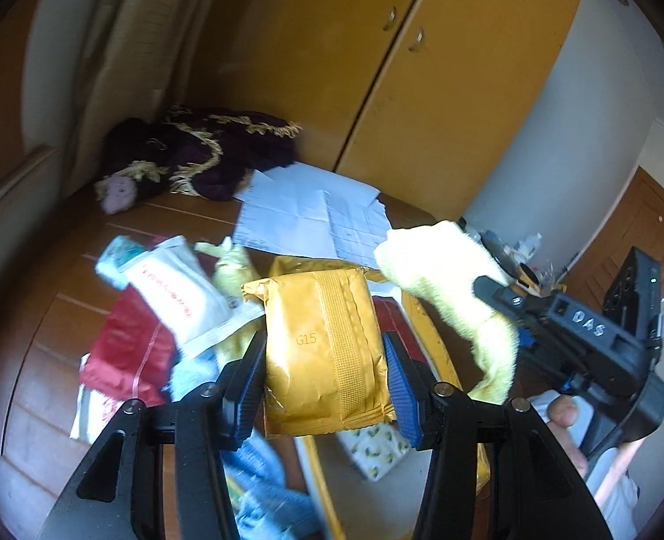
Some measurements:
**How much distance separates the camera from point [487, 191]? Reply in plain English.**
Seen from the camera, point [487, 191] lies at a depth of 53.2 in.

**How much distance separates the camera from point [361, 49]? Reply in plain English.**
Seen from the camera, point [361, 49] lies at a depth of 16.9 in.

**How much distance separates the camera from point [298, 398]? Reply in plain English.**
Seen from the camera, point [298, 398] lies at a depth of 3.8 in.

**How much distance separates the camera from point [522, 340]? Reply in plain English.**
Seen from the camera, point [522, 340] lies at a depth of 6.8 in.

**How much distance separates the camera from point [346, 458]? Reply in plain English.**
Seen from the camera, point [346, 458] lies at a depth of 7.4 in.

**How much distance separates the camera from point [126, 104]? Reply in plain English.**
Seen from the camera, point [126, 104] lies at a depth of 10.3 in.

